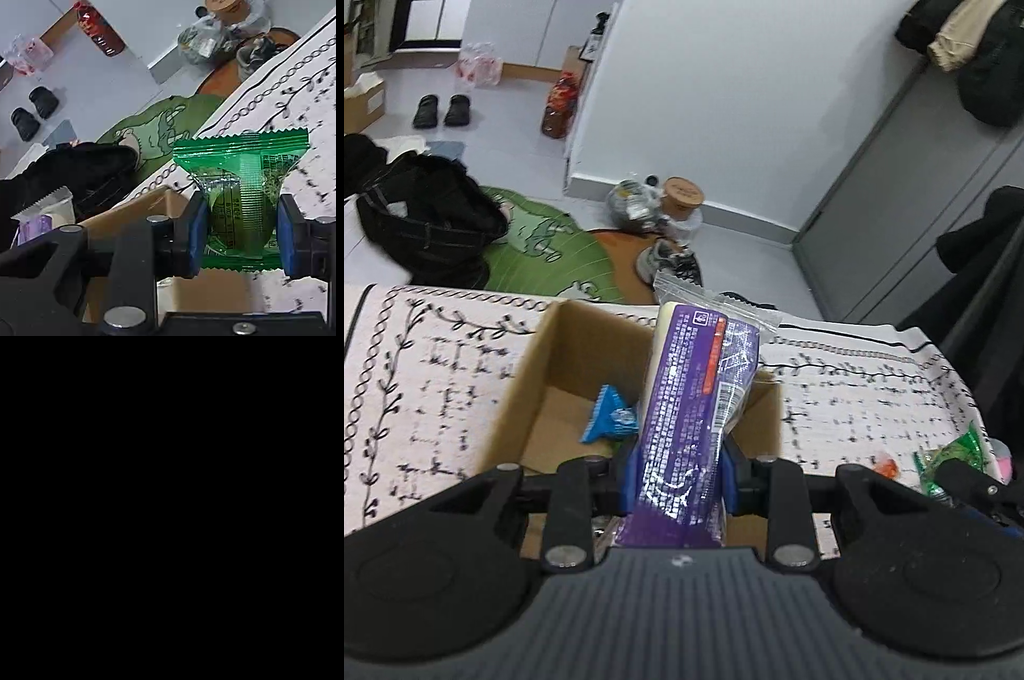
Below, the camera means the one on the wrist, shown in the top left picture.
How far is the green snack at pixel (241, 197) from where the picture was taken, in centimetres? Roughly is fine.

13 centimeters

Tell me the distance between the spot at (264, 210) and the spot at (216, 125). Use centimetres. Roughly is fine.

30 centimeters

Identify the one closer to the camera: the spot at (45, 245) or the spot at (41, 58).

the spot at (45, 245)

